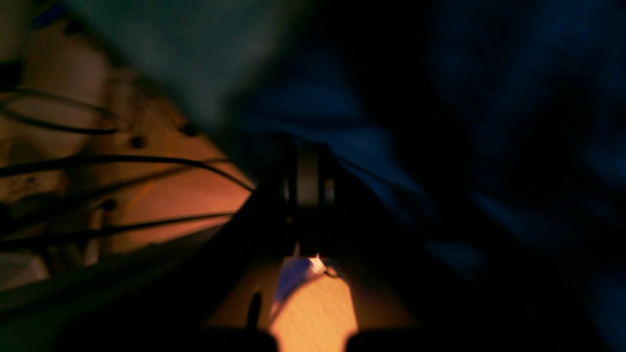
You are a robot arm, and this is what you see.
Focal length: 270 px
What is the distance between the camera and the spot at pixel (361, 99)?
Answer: Roughly 13.9 cm.
